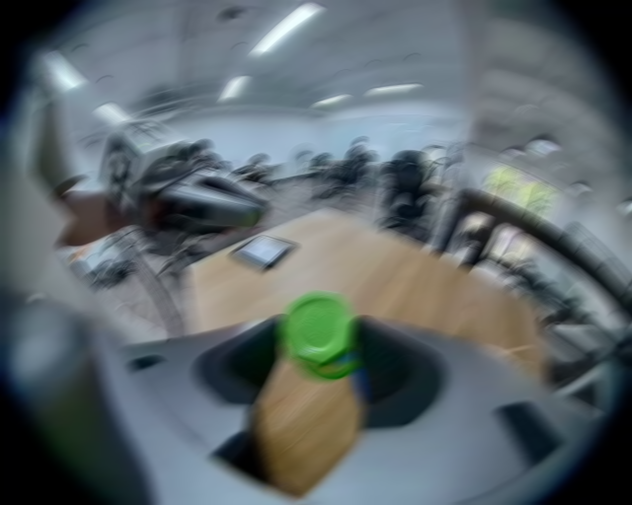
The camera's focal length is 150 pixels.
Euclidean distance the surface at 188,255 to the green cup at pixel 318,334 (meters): 2.51
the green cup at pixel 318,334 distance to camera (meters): 0.09
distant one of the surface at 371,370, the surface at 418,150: surface at 418,150
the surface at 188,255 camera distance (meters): 1.74
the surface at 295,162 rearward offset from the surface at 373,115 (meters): 1.70
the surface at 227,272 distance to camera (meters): 0.49
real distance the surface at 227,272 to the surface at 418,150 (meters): 5.52
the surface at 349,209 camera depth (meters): 3.10
